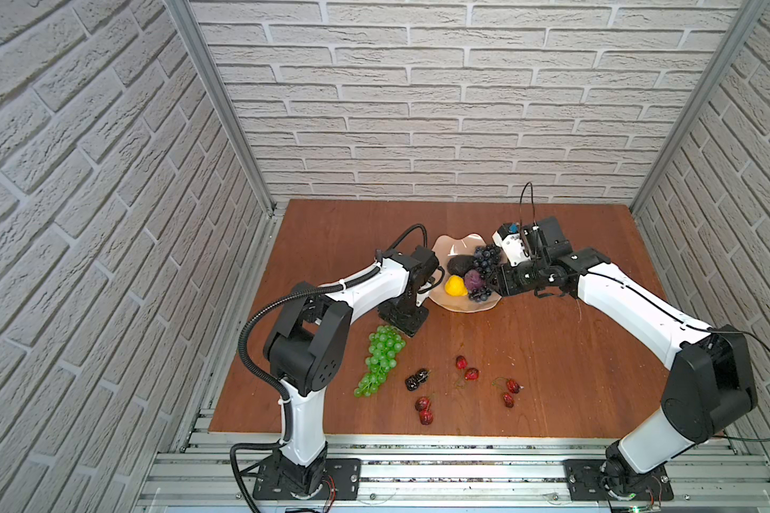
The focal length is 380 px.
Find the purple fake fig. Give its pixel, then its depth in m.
(473, 279), 1.001 m
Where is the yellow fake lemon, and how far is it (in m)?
(455, 284), 0.999 m
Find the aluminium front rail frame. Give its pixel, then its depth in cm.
(420, 486), 74.9 cm
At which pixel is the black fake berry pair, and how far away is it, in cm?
(412, 382), 86.1 cm
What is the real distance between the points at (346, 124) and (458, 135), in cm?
31.3
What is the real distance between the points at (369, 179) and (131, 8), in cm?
64.7
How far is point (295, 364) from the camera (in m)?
0.511
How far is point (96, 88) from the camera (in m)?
0.616
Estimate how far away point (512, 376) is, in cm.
89.3
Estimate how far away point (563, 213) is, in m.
1.250
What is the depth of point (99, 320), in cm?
63.1
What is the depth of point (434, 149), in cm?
112.8
